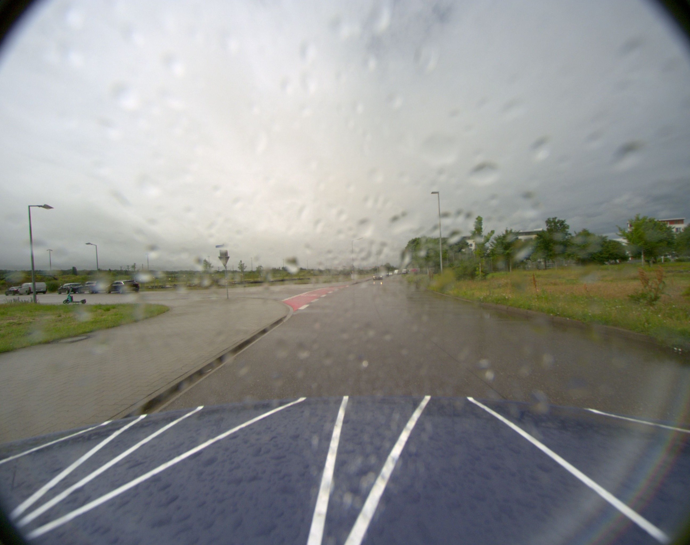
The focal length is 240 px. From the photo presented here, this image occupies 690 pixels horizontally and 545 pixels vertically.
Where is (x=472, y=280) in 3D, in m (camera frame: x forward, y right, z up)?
(21.14, 10.97, -0.42)

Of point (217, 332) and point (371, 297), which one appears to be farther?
point (371, 297)

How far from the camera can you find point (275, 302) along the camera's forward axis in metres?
14.6

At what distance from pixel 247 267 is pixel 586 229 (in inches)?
3402

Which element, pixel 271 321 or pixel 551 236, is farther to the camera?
pixel 551 236

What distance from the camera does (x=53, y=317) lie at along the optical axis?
11.2 m

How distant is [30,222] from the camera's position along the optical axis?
685 inches

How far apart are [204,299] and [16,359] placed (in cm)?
1417

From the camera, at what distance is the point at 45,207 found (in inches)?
715

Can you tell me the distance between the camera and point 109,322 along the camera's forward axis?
27.3 ft

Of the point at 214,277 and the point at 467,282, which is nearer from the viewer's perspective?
the point at 467,282

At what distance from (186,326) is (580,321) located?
11508 mm

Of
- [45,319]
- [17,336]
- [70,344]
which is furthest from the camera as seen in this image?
[45,319]

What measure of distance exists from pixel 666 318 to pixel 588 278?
20791 mm

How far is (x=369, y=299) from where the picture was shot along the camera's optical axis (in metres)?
15.5

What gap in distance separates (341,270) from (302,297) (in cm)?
3736

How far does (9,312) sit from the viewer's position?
13778 millimetres

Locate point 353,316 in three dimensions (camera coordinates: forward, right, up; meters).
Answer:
(9.52, 0.29, -1.61)

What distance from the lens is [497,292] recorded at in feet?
43.4

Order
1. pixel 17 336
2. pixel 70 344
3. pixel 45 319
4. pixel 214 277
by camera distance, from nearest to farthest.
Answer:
1. pixel 70 344
2. pixel 17 336
3. pixel 45 319
4. pixel 214 277

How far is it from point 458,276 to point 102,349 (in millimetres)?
22040

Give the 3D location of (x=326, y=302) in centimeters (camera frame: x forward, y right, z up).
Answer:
(1407, -114, -158)

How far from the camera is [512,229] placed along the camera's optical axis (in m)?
24.8
